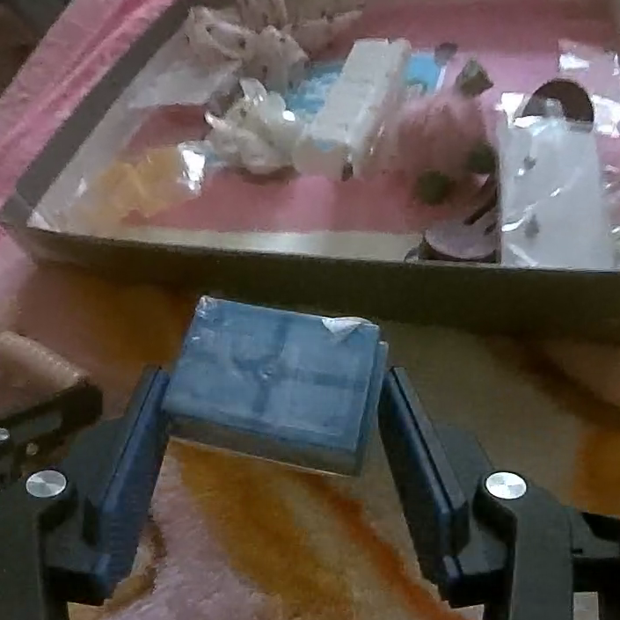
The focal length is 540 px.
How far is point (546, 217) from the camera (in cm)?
15.9
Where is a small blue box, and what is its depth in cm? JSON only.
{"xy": [277, 385], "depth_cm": 10.4}
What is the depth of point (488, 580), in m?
0.061
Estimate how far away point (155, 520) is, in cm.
16.1
